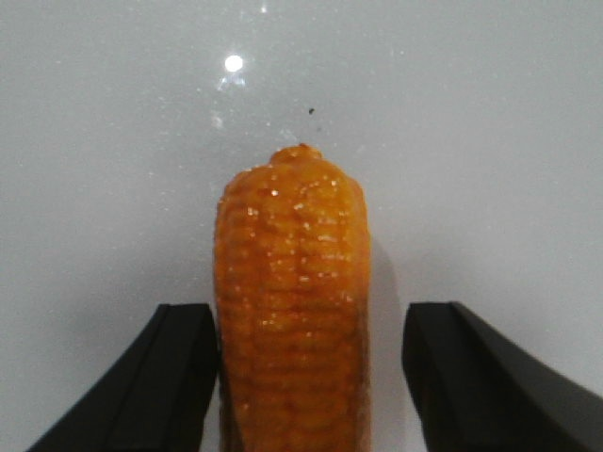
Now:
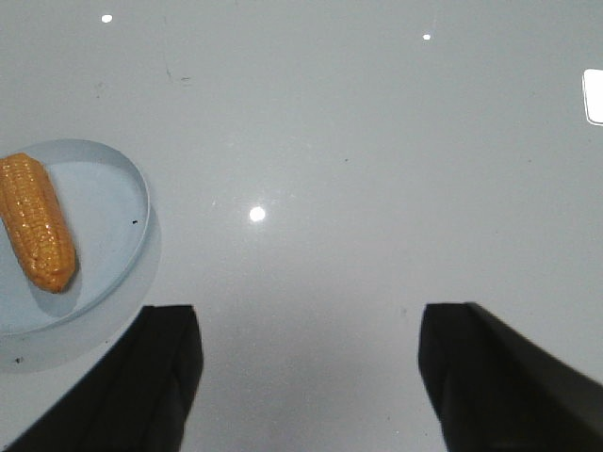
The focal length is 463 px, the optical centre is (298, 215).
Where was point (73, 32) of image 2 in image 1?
out of view
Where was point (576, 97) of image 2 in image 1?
out of view
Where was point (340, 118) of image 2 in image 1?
out of view
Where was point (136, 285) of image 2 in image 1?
out of view
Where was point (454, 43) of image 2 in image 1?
out of view
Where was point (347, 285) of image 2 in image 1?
out of view
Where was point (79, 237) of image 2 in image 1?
out of view
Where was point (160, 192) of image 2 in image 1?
out of view
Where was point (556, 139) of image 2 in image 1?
out of view
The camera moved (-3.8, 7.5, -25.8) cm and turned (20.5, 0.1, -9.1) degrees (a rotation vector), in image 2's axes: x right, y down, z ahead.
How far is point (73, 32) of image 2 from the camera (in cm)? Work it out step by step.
Match in image 1: out of view, so can't triangulate
Estimated depth ≈ 54.6 cm
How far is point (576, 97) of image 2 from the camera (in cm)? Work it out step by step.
Match in image 1: out of view, so can't triangulate
Estimated depth ≈ 45.8 cm
